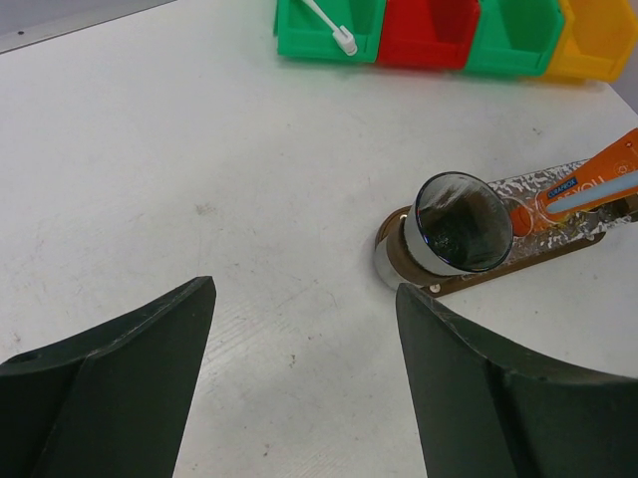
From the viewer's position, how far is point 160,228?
38.5 cm

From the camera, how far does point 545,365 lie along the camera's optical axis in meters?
0.07

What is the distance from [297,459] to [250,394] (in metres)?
0.07

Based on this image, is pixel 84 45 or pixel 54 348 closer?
pixel 54 348

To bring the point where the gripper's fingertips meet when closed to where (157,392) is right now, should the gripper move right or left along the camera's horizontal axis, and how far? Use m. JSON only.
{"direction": "left", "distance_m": 0.036}

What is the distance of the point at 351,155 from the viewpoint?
456mm

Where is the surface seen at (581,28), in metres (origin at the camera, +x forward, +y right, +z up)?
(0.588, 0.402, 0.327)

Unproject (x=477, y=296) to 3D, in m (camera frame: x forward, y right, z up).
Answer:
(0.431, 0.177, -0.058)

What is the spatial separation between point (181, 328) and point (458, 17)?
53.6 cm

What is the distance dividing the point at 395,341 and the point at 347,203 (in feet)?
0.51

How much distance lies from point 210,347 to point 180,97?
0.28 m

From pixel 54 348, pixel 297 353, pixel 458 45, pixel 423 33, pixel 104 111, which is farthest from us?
pixel 423 33

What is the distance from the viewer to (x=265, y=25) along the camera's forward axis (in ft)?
1.62

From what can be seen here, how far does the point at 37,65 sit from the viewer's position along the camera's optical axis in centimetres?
41.2

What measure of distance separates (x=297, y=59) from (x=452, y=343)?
0.47m

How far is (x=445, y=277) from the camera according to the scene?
0.32 m

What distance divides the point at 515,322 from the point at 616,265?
0.17m

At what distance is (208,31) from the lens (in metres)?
0.47

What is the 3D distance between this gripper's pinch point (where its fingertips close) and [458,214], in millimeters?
235

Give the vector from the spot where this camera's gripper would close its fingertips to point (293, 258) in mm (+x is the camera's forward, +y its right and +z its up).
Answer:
(253, -19, 2)

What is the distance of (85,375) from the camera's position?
0.227ft

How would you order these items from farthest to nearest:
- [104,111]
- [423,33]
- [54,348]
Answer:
[423,33] → [104,111] → [54,348]

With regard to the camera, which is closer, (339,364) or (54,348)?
(54,348)

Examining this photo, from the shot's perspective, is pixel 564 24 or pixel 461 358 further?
pixel 564 24

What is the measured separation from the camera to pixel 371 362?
15.12 inches

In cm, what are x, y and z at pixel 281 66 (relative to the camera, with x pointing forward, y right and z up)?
(47.7, -4.3, 21.7)

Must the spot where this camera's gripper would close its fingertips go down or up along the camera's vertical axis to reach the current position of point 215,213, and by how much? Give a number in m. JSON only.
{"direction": "up", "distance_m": 0.048}
